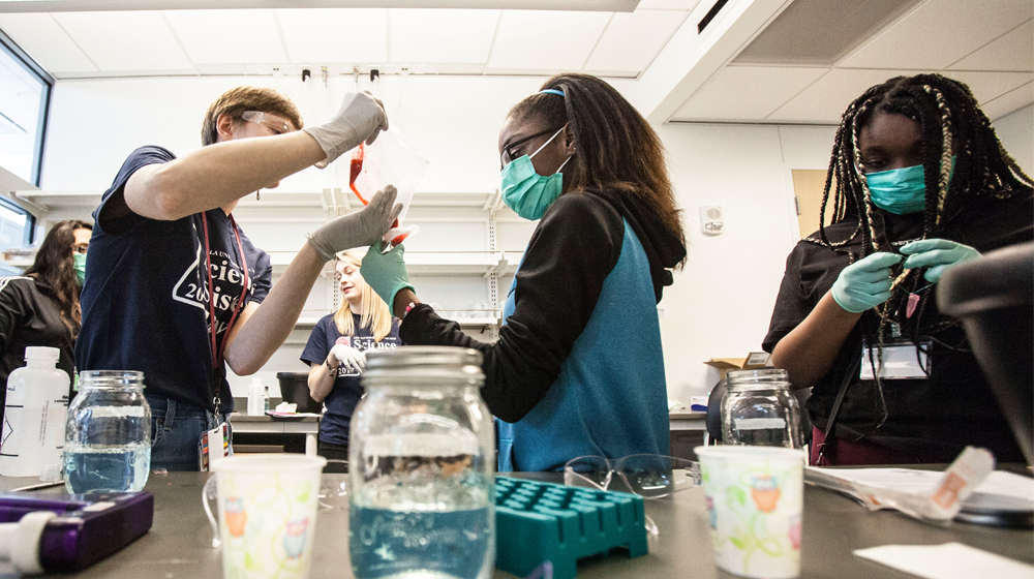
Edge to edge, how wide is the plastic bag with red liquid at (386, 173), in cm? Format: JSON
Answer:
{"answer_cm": 15.2}
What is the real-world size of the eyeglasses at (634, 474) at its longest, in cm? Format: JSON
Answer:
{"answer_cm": 17.6}
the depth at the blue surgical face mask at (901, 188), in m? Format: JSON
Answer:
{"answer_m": 1.145}
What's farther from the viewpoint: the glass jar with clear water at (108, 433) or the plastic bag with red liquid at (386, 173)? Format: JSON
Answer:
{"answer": "plastic bag with red liquid"}
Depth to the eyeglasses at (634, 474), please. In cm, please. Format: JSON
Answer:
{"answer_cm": 85.8}
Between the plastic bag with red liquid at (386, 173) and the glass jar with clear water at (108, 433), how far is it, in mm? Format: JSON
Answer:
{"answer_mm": 648}
